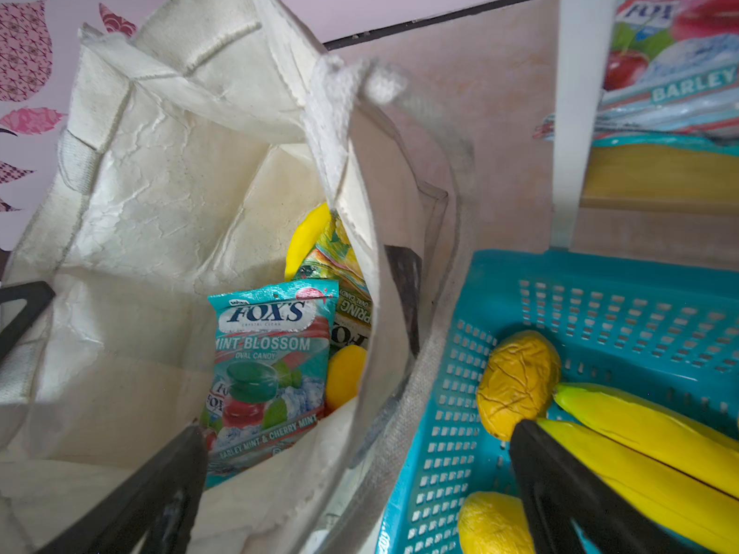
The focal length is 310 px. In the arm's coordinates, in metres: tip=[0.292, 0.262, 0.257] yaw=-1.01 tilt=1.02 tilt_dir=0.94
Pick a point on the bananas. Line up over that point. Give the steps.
Bananas: pixel (650, 440)
Spot straight below the gripper: (484, 426)
Offset right in the picture ≈ 0.099 m
Offset up in the picture ≈ -0.008 m
Picture right, in the arm's axes = (cos(yaw), sin(yaw)) = (cos(-1.01), sin(-1.01)) = (0.532, -0.847)
Picture up, in the arm's axes = (-sin(yaw), cos(yaw)) = (0.847, 0.532)
Move = offset right × picture right + offset up × picture up = 0.099 × (0.532, -0.847) + (-0.008) × (0.847, 0.532) = (0.046, -0.088) m
Target = tip + move = (0.292, 0.262) + (0.046, -0.088) = (0.338, 0.174) m
Distance to move = √(0.046² + (-0.088)²) = 0.099 m
Lined up already (within 0.02 m)? 0.099 ≥ 0.02, so no
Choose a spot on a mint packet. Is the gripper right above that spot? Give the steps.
Mint packet: pixel (269, 363)
Spot straight below the gripper: (484, 426)
Offset right in the picture ≈ -0.158 m
Offset up in the picture ≈ 0.047 m
Picture right, in the arm's axes = (cos(yaw), sin(yaw)) = (cos(-1.01), sin(-1.01)) = (0.532, -0.847)
Picture up, in the arm's axes = (-sin(yaw), cos(yaw)) = (0.847, 0.532)
Move = offset right × picture right + offset up × picture up = -0.158 × (0.532, -0.847) + 0.047 × (0.847, 0.532) = (-0.044, 0.159) m
Target = tip + move = (0.292, 0.262) + (-0.044, 0.159) = (0.248, 0.421) m
Distance to move = √((-0.044)² + 0.159²) = 0.165 m
Lined up (within 0.02 m)? 0.165 ≥ 0.02, so no
